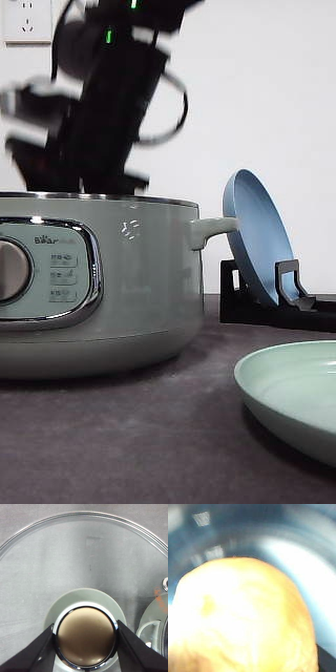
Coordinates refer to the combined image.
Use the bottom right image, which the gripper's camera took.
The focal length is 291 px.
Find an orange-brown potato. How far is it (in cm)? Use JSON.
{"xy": [241, 639], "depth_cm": 8.4}
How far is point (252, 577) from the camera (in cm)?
9.8
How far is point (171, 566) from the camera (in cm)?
16.8
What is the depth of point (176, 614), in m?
0.096
